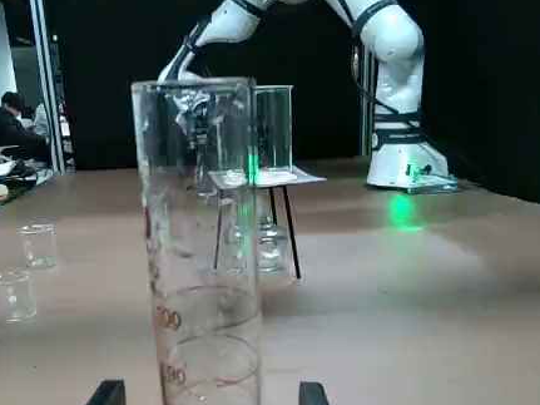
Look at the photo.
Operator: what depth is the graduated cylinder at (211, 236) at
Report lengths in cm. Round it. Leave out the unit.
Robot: 12
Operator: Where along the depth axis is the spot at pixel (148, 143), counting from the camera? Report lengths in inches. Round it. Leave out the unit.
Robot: 5
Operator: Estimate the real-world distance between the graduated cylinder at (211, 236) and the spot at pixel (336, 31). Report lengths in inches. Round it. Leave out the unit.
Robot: 71
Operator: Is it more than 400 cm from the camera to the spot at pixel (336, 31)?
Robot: No.
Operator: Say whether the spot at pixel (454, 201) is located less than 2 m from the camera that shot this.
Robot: Yes.
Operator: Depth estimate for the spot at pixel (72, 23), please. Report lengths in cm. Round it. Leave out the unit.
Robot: 163
